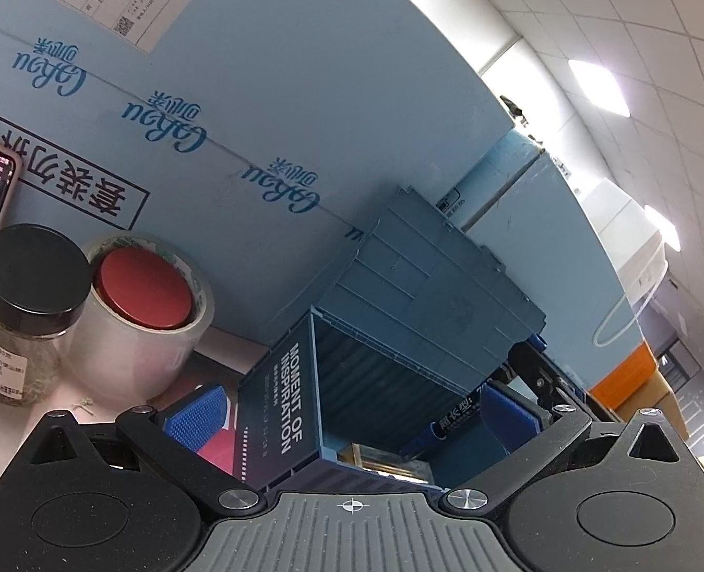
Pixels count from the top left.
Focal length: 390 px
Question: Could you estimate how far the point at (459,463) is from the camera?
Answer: The distance from the camera to the point at (459,463) is 0.328 m.

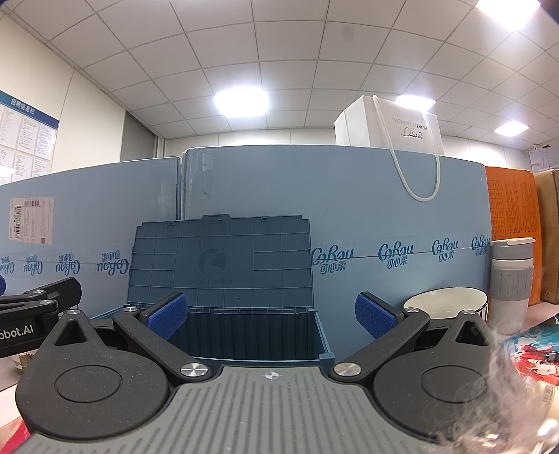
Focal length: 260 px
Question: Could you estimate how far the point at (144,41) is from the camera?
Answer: The distance from the camera to the point at (144,41) is 1.642 m.

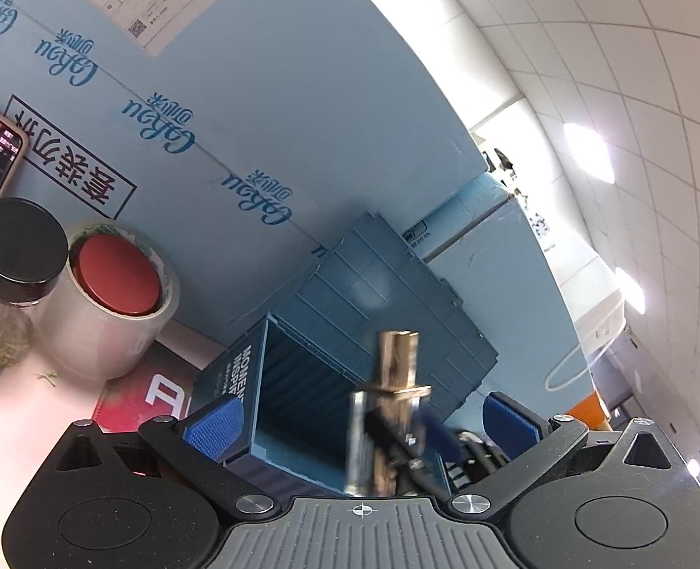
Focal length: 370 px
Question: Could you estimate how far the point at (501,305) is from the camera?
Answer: The distance from the camera to the point at (501,305) is 0.314 m.

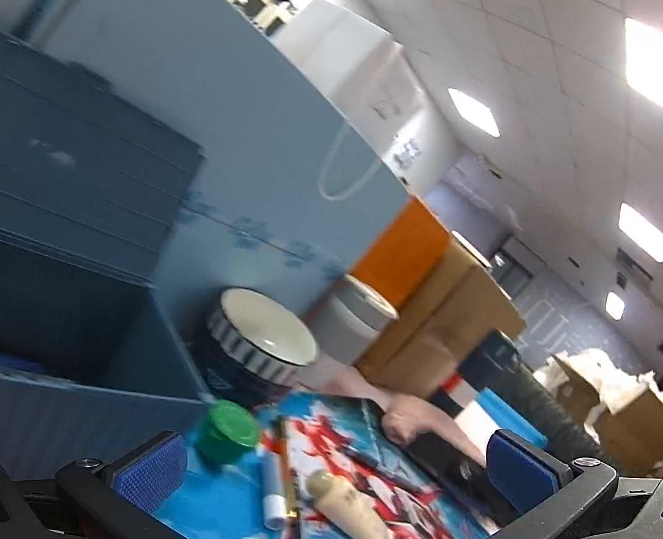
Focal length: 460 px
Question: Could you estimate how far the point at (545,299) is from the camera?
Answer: The distance from the camera to the point at (545,299) is 5.946 m.

